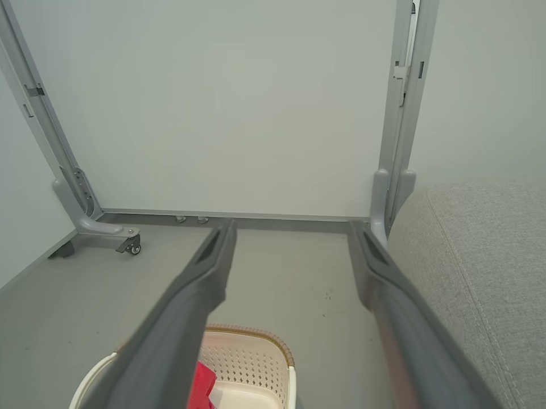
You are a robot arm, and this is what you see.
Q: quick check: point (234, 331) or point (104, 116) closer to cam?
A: point (234, 331)
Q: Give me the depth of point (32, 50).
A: approx. 815mm
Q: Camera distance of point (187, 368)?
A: approx. 68mm
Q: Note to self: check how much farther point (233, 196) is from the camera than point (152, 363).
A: approx. 869mm
